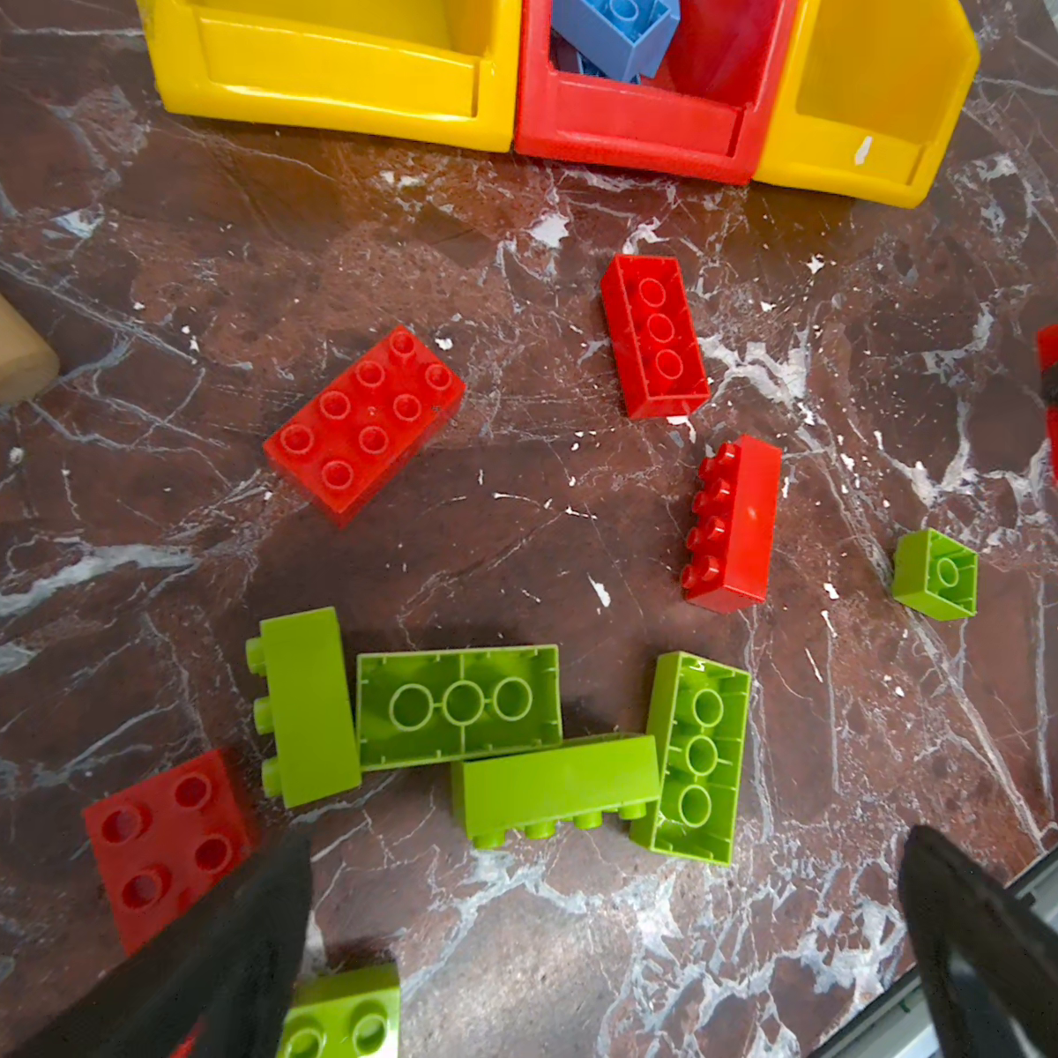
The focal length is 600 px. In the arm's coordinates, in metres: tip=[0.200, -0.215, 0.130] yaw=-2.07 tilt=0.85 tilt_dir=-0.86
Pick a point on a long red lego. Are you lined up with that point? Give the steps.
Long red lego: pixel (352, 438)
Where the gripper would land if lowered straight down: (483, 807)
Offset right in the image ≈ -0.048 m
Offset up in the image ≈ 0.108 m
Image right, in the arm's axes = (cos(yaw), sin(yaw)) = (cos(-2.07), sin(-2.07)) = (-0.479, -0.878)
Image up, in the arm's axes = (-sin(yaw), cos(yaw)) = (0.878, -0.479)
Move = offset right * image right + offset up * image up = -0.048 * (-0.479, -0.878) + 0.108 * (0.878, -0.479) = (0.118, -0.010) m
New position = tip + move = (0.200, -0.215) + (0.118, -0.010) = (0.318, -0.225) m
Length of the move = sqrt(0.118^2 + (-0.010)^2) = 0.118 m
Lined up (within 0.02 m)? 0.118 >= 0.02, so no
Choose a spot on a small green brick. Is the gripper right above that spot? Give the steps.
Small green brick: pixel (934, 585)
Where the gripper would land if lowered straight down: (483, 807)
Offset right in the image ≈ 0.215 m
Offset up in the image ≈ 0.080 m
Image right, in the arm's axes = (cos(yaw), sin(yaw)) = (cos(-2.07), sin(-2.07)) = (-0.479, -0.878)
Image up, in the arm's axes = (-sin(yaw), cos(yaw)) = (0.878, -0.479)
Move = offset right * image right + offset up * image up = 0.215 * (-0.479, -0.878) + 0.080 * (0.878, -0.479) = (-0.033, -0.227) m
New position = tip + move = (0.200, -0.215) + (-0.033, -0.227) = (0.167, -0.442) m
Length of the move = sqrt((-0.033)^2 + (-0.227)^2) = 0.229 m
Lined up (within 0.02 m)? 0.229 >= 0.02, so no
